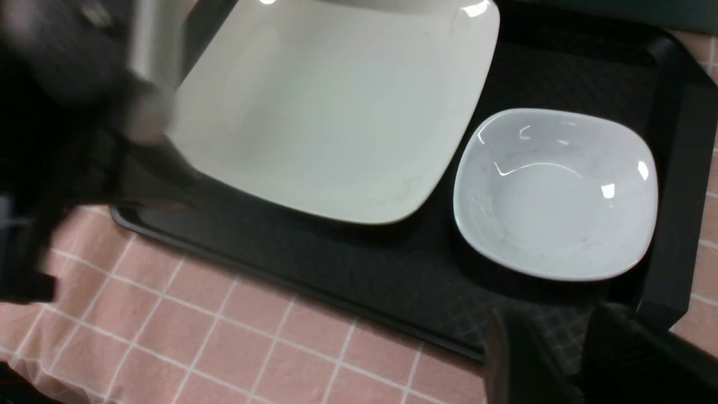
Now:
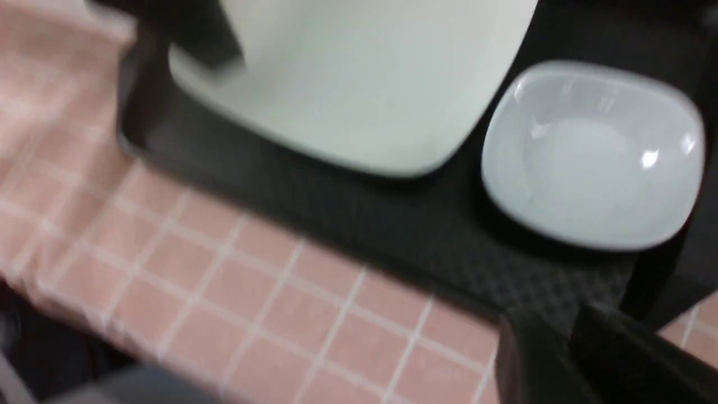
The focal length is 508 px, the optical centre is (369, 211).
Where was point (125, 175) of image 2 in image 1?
[121, 253]
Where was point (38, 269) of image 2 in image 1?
[40, 351]
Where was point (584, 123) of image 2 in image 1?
[546, 164]
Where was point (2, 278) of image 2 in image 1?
[4, 362]
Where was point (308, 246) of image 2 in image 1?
[299, 303]
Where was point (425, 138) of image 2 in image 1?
[400, 191]
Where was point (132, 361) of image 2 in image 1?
out of view
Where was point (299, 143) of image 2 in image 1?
[282, 207]
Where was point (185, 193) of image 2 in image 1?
[180, 263]
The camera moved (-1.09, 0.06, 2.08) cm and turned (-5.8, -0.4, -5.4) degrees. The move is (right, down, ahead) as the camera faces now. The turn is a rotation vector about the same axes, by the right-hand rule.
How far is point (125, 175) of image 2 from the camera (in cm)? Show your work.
Same point in image 1: (121, 253)
Lens distortion: small
Without the rotation = (121, 253) rotated by (5.8, 0.4, 5.4) degrees = (125, 178)
Parallax in y = 178 − 175 = 3 px, too small to triangulate
Depth by eye ≈ 38.5 cm
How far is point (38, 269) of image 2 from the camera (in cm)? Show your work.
Same point in image 1: (40, 351)
Lens distortion: small
Without the rotation = (40, 351) rotated by (5.8, 0.4, 5.4) degrees = (42, 266)
Parallax in x = 42 − 38 = 4 px, too small to triangulate
Depth by eye ≈ 36.3 cm
